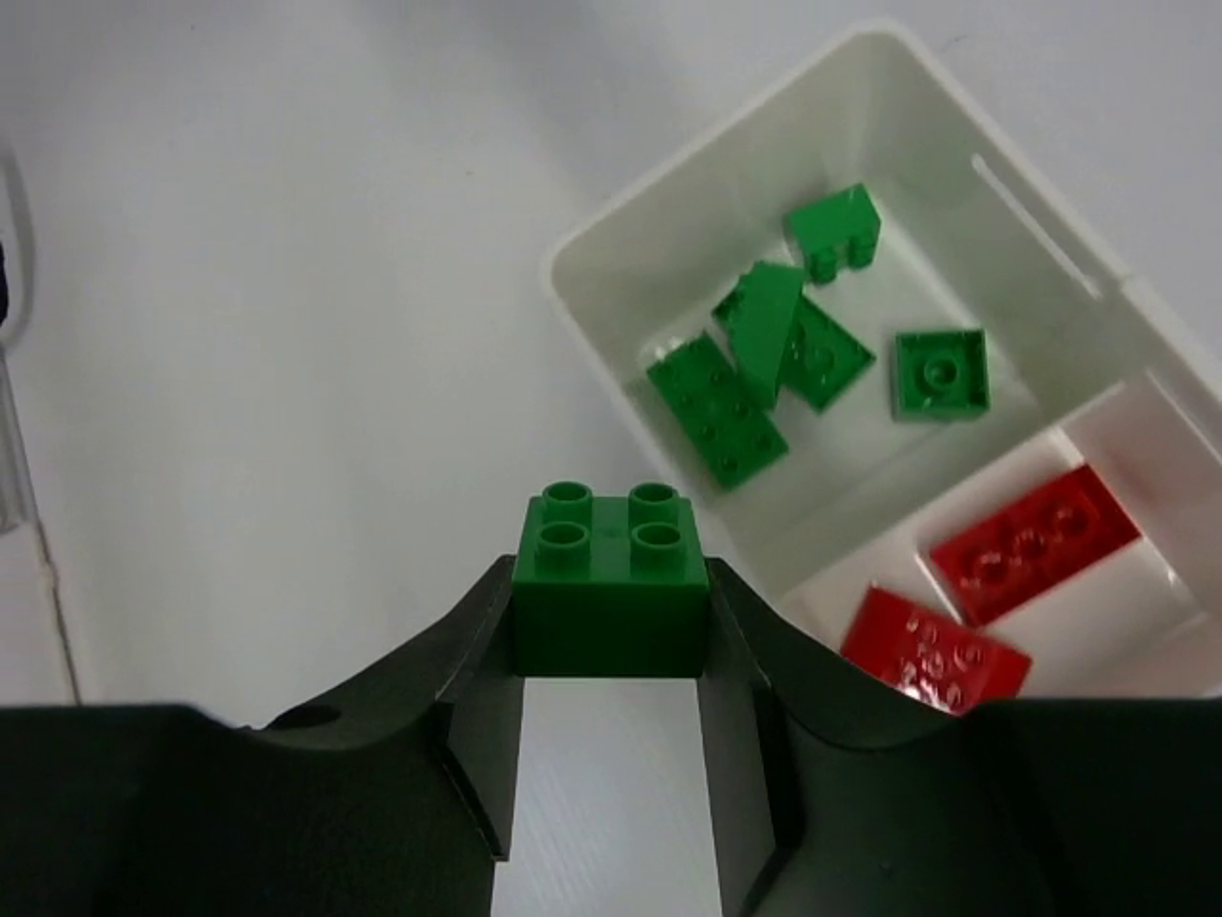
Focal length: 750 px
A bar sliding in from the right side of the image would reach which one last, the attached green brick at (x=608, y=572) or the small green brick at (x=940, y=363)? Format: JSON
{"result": "the attached green brick"}
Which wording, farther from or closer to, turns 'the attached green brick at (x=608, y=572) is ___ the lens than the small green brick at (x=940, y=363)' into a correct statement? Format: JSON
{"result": "closer to"}
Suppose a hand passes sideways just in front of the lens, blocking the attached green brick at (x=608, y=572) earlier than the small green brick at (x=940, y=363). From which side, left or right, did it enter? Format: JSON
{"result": "left"}
